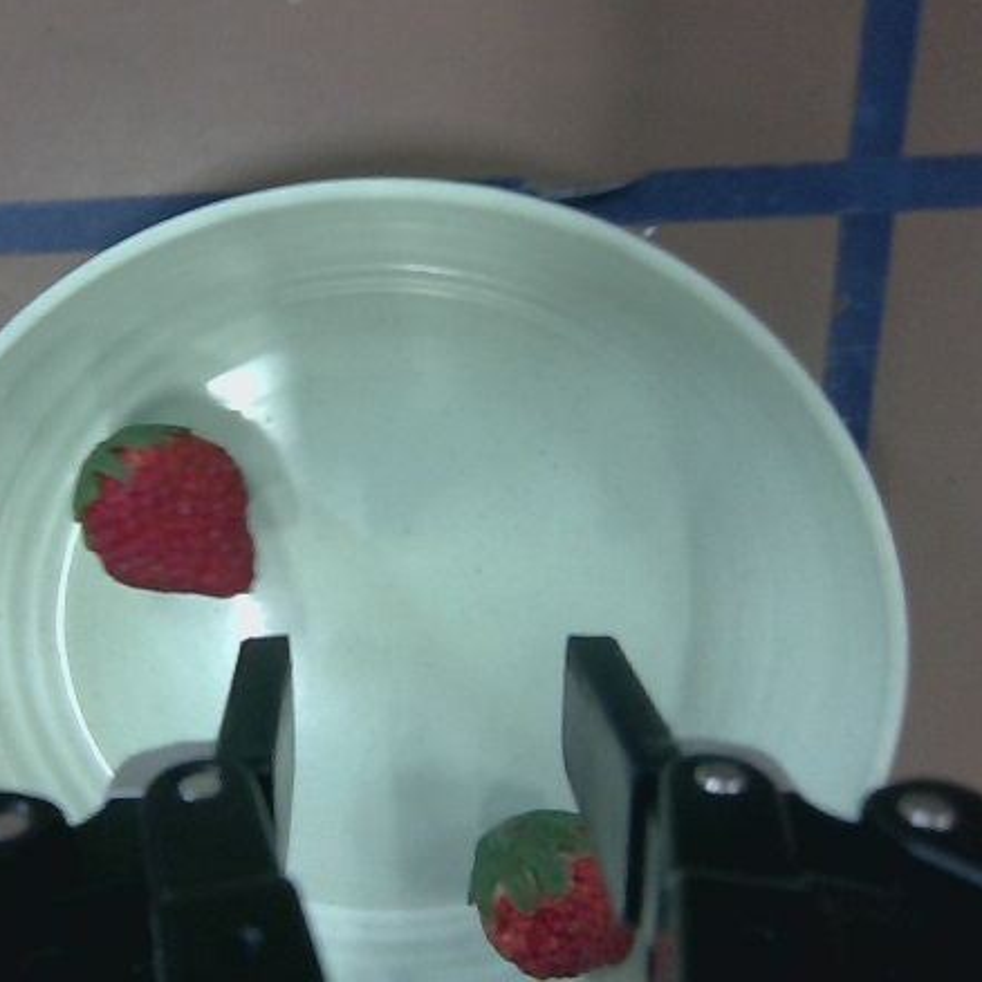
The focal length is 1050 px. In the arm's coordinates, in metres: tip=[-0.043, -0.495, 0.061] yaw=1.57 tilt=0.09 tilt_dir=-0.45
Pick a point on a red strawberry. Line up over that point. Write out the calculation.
Red strawberry: at (162, 498)
Spot straight below the gripper: (429, 554)
Offset right in the image ≈ -0.050 m
Offset up in the image ≈ 0.017 m
Image right, in the arm's axes = (cos(yaw), sin(yaw)) = (cos(1.57), sin(1.57)) = (0.001, 1.000)
Image up, in the arm's axes = (-sin(yaw), cos(yaw)) = (-1.000, 0.001)
Move = offset right × image right + offset up × image up = -0.050 × (0.001, 1.000) + 0.017 × (-1.000, 0.001) = (-0.017, -0.050) m
New position = tip + move = (-0.043, -0.495) + (-0.017, -0.050) = (-0.060, -0.545) m
Length of the move = √((-0.017)² + (-0.050)²) = 0.053 m
Lined up before the move (within 0.02 m)? 0.053 ≥ 0.02, so no
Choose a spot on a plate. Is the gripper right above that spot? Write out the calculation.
Plate: at (510, 433)
Spot straight below the gripper: (429, 554)
Offset right in the image ≈ 0.015 m
Offset up in the image ≈ 0.025 m
Image right, in the arm's axes = (cos(yaw), sin(yaw)) = (cos(1.57), sin(1.57)) = (0.001, 1.000)
Image up, in the arm's axes = (-sin(yaw), cos(yaw)) = (-1.000, 0.001)
Move = offset right × image right + offset up × image up = 0.015 × (0.001, 1.000) + 0.025 × (-1.000, 0.001) = (-0.025, 0.015) m
New position = tip + move = (-0.043, -0.495) + (-0.025, 0.015) = (-0.068, -0.480) m
Length of the move = √((-0.025)² + 0.015²) = 0.029 m
Lined up (within 0.02 m)? 0.029 ≥ 0.02, so no
